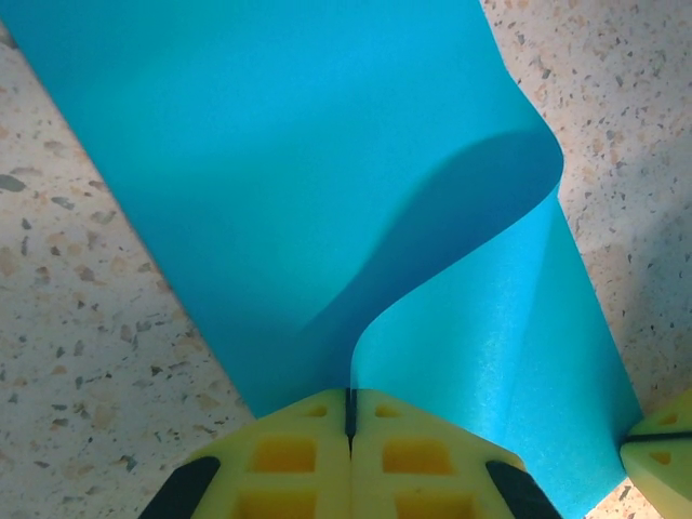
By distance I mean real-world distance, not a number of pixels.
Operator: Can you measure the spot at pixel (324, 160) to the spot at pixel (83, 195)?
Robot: approximately 50 mm
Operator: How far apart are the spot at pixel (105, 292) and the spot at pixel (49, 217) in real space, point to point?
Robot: approximately 18 mm
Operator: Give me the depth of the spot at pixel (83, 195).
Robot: approximately 83 mm
